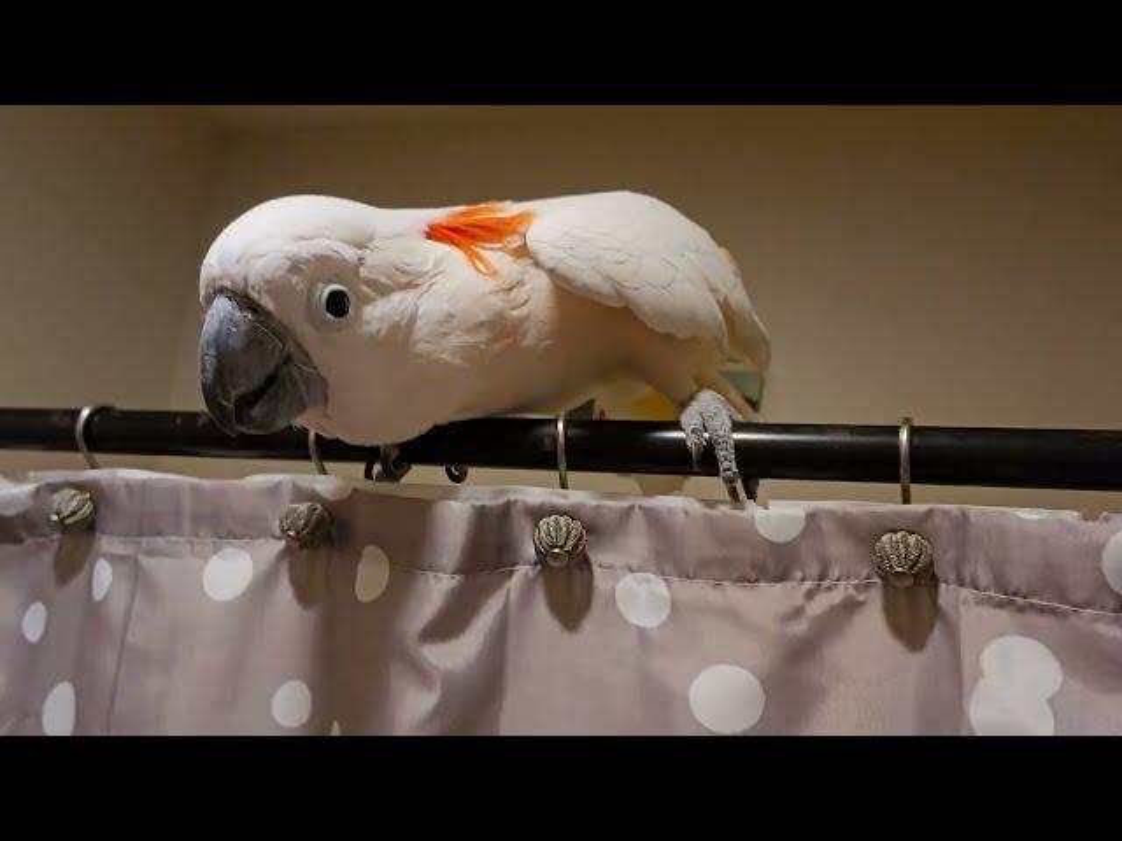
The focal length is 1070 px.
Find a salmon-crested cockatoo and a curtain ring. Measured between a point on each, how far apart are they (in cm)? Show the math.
Salmon-crested cockatoo: pixel (474, 318), depth ≈ 49.6 cm
Curtain ring: pixel (905, 461), depth ≈ 45.7 cm
Offset across the image ≈ 19.9 cm
Depth offset = 49.6 - 45.7 = 3.9 cm
Distance = sqrt(offset across the image^2 + depth offset^2) = sqrt(19.9^2 + 3.9^2) = 20.3 cm
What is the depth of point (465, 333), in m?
0.493
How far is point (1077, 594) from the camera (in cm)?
42.3
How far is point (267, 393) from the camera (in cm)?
46.6
